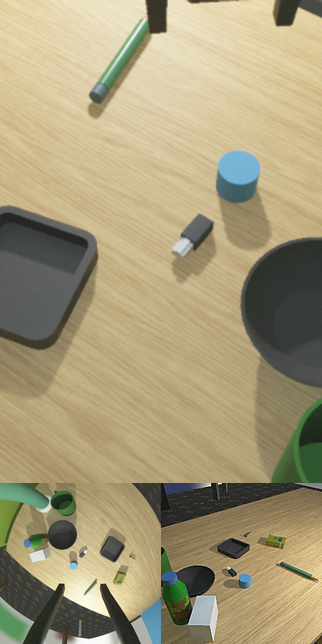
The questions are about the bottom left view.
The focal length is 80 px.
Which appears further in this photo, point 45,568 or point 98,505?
point 45,568

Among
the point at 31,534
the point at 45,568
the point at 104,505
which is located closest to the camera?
the point at 104,505

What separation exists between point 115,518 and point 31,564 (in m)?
0.503

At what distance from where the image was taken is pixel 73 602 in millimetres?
1775

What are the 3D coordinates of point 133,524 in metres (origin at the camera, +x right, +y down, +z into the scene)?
(0.263, -0.199, 0.290)

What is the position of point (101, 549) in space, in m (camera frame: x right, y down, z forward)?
(0.097, -0.065, 0.339)

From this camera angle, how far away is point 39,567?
15.69 inches

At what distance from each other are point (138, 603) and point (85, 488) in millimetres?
966

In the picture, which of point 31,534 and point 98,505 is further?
point 31,534

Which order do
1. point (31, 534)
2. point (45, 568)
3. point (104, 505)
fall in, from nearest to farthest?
1. point (104, 505)
2. point (31, 534)
3. point (45, 568)

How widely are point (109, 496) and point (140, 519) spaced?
19.7 cm

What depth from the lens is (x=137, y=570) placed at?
0.387 meters

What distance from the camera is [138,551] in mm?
342

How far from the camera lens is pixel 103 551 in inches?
13.78

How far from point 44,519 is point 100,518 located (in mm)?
260

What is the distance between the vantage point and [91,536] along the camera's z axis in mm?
328

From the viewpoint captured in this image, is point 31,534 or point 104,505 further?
point 31,534

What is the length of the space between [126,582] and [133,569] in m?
0.094

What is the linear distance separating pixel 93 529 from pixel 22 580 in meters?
2.083

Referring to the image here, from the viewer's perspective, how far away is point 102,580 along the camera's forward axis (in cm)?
41.9

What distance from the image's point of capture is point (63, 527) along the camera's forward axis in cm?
31.1

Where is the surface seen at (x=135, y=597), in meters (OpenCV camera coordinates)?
(0.458, 0.277, 0.485)

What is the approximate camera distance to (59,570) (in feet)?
1.315
